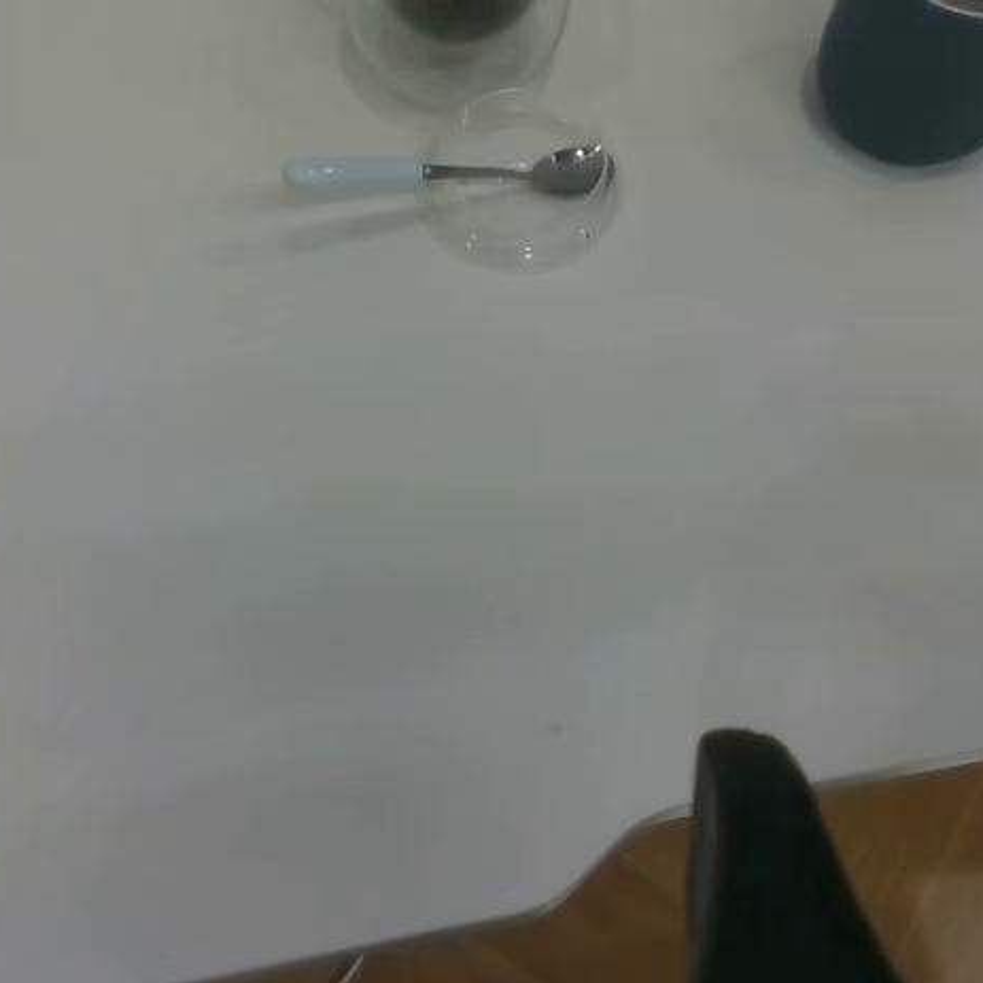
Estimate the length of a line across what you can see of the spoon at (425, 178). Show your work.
Physical span ≈ 14.3 cm
Edges: (288, 185), (606, 169)
Span in the image = √((606 − 288)² + (185 − 169)²) = 318 px
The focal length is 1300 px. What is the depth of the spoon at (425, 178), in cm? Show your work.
Distance from the camera = focal length × physical span ÷ span in the image = 1300 × 14.3 ÷ 318 = 58.5 cm
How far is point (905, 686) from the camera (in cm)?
50.0
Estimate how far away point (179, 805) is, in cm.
47.5
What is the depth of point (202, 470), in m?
0.529
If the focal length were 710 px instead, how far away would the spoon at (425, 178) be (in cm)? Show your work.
Distance from the camera = focal length × physical span ÷ span in the image = 710 × 14.3 ÷ 318 = 31.9 cm
